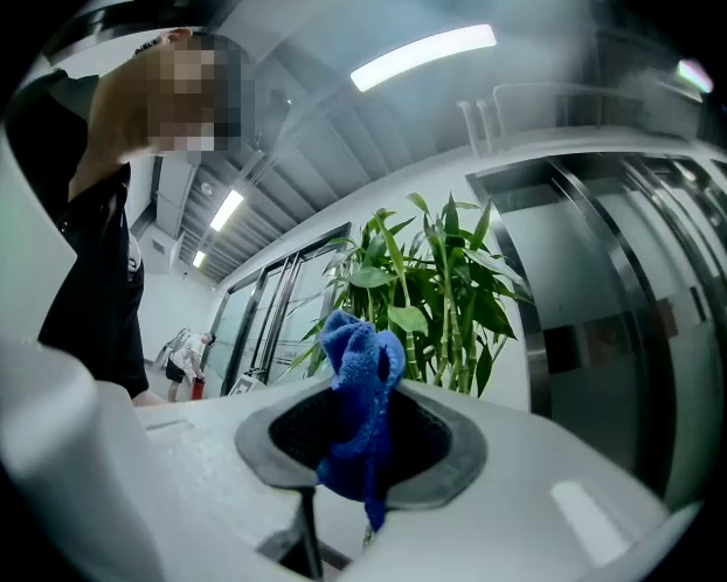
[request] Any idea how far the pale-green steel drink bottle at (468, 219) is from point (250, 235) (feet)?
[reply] This photo doesn't show any pale-green steel drink bottle.
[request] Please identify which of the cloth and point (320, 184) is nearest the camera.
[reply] The cloth, it seems.
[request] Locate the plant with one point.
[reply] (441, 298)
